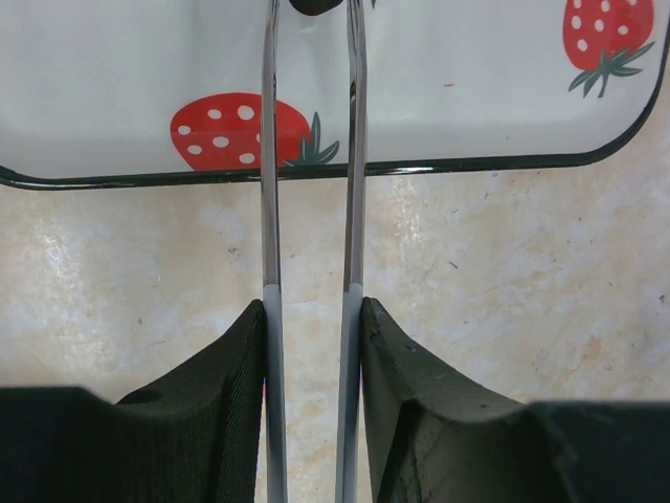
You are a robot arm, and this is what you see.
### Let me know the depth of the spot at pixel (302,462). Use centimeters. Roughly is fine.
The depth is 29 centimeters.

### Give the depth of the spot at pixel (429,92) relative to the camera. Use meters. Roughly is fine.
I'd estimate 0.24 meters.

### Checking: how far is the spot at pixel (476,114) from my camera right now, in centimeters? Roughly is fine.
Depth: 24 centimeters.

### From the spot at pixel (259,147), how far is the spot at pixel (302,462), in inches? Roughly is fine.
Around 8 inches.

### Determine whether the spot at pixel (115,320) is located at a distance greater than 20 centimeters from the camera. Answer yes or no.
Yes

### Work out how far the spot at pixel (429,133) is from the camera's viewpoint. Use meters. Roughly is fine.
Looks like 0.24 meters.

